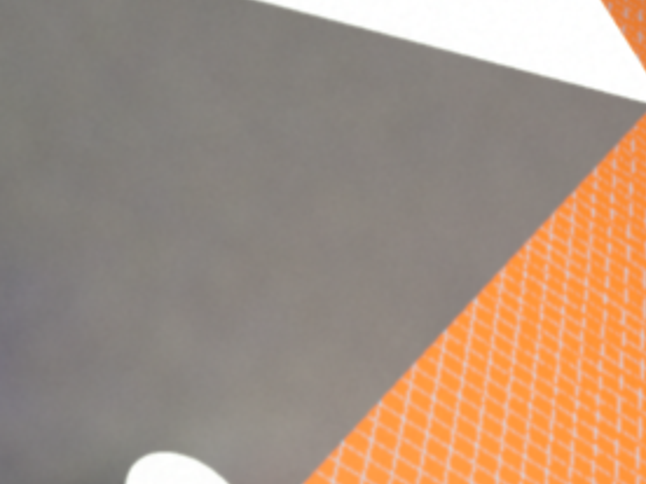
1. Does the point at x=335, y=365 lie farther from the camera than the point at x=188, y=8?
[A] Yes
[B] No
A
2. Does the point at x=275, y=5 lie farther from the camera than the point at x=598, y=47?
[A] No
[B] Yes
A
3. Does the point at x=90, y=473 lie farther from the camera than the point at x=434, y=375?
[A] Yes
[B] No
B
